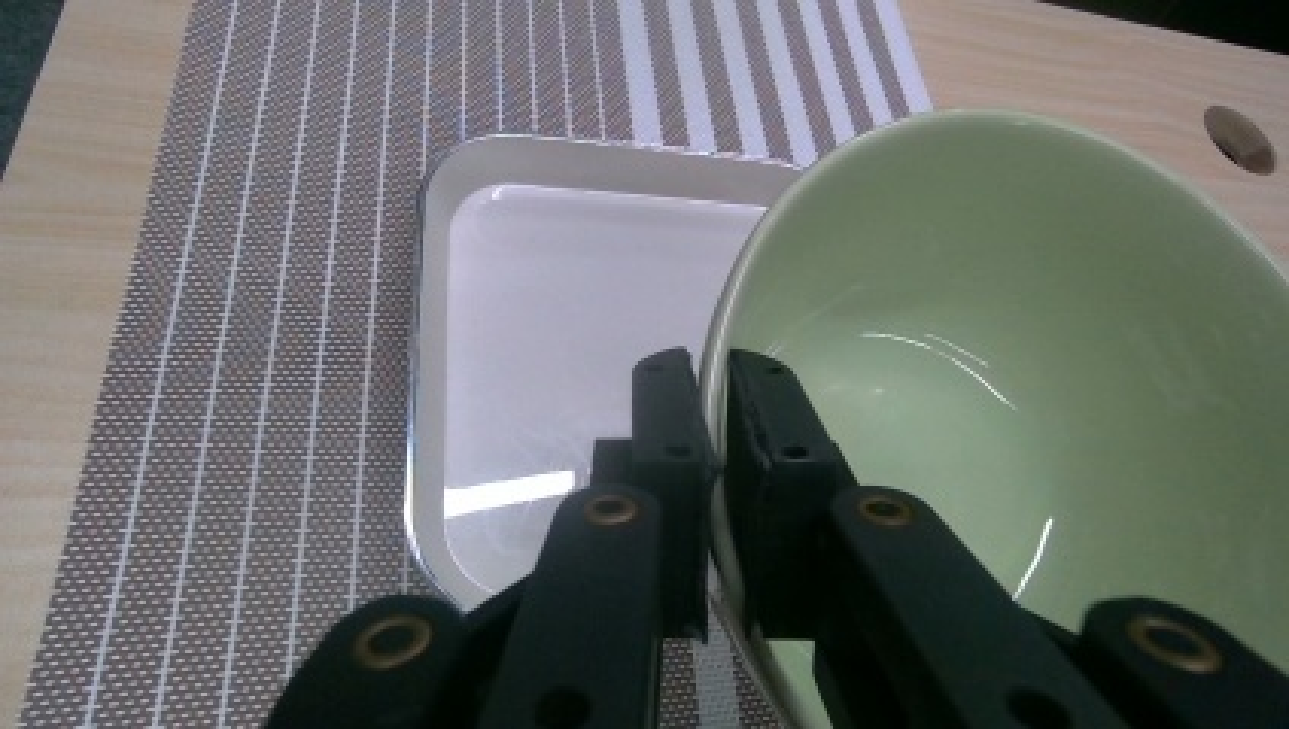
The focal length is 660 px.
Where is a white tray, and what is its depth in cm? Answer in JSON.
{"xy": [585, 235], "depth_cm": 22.4}
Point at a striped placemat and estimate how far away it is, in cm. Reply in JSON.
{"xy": [235, 536], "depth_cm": 16.4}
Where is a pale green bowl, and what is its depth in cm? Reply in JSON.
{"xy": [1016, 308], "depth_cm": 17.2}
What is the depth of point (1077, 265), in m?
0.162
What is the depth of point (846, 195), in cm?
13.9
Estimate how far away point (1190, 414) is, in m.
0.151
